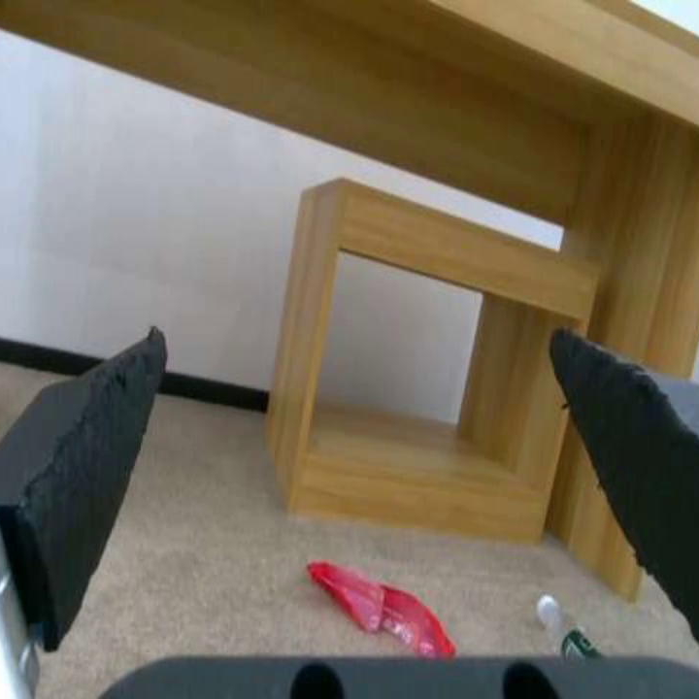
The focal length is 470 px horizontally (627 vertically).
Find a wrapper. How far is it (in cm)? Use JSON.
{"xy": [385, 608], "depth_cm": 67.0}
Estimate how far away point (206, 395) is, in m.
1.310
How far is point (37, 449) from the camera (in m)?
0.073
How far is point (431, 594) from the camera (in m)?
0.790
